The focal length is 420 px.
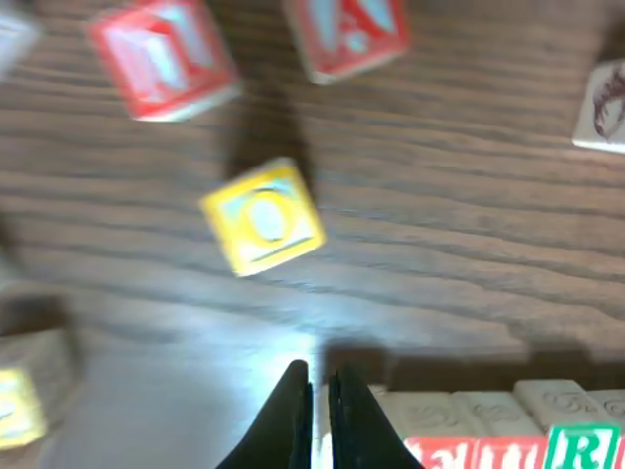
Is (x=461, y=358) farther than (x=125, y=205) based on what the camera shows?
Yes

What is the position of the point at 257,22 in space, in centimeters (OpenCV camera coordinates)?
(-2.0, -7.5, 15.0)

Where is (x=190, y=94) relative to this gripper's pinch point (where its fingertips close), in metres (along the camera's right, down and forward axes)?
(-0.037, -0.076, 0.032)

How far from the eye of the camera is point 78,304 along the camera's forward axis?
173 millimetres

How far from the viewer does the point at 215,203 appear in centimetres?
13.6

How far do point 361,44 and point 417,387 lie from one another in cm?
14.7

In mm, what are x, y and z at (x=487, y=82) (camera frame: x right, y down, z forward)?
(67, -58, 160)

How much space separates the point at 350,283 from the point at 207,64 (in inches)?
3.94

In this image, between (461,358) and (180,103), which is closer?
(180,103)

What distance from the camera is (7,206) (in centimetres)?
16.1

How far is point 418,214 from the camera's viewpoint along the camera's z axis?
172mm

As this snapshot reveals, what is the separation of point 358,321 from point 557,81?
12.4 centimetres

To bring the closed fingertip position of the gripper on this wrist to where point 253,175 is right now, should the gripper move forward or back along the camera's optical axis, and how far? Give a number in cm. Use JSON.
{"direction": "forward", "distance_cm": 4.0}

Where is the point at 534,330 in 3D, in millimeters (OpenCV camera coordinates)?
(101, 43, 189)

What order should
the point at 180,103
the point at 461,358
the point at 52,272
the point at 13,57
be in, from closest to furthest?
the point at 180,103 < the point at 13,57 < the point at 52,272 < the point at 461,358

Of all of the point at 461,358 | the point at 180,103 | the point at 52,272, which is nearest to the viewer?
the point at 180,103

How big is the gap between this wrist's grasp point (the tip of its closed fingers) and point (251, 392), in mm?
104

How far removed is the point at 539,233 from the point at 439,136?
6.2cm

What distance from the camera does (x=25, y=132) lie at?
0.155m

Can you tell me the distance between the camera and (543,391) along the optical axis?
188 mm

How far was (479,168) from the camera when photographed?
169mm

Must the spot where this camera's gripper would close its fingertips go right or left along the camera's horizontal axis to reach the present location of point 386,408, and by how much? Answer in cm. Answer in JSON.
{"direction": "right", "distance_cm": 3.1}

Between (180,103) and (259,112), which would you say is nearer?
(180,103)

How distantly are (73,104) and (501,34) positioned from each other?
160 millimetres

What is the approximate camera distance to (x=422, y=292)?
181mm

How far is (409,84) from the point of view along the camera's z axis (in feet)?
0.521
